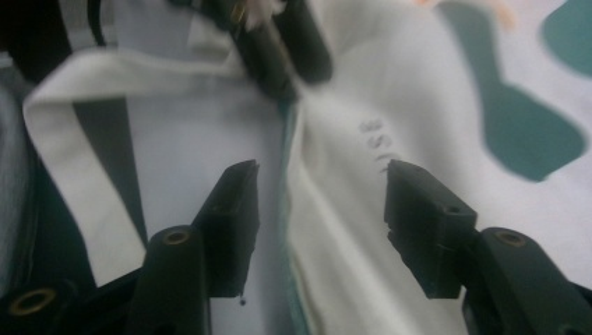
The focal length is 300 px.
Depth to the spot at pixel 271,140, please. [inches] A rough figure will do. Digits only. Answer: 7
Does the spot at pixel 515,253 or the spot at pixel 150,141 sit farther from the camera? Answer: spot at pixel 150,141
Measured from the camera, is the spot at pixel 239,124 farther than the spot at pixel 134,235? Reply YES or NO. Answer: YES
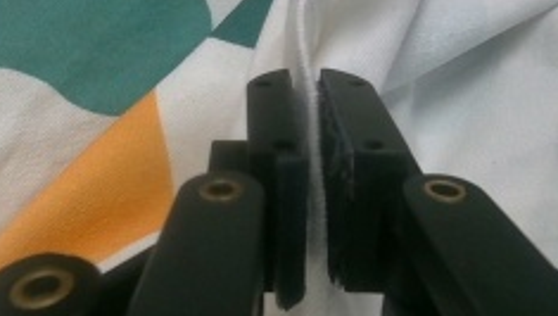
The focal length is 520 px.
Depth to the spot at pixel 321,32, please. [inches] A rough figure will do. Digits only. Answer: 5
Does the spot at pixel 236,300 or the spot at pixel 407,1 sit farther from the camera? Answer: spot at pixel 407,1
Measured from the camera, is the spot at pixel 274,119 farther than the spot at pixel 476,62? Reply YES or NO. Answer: NO
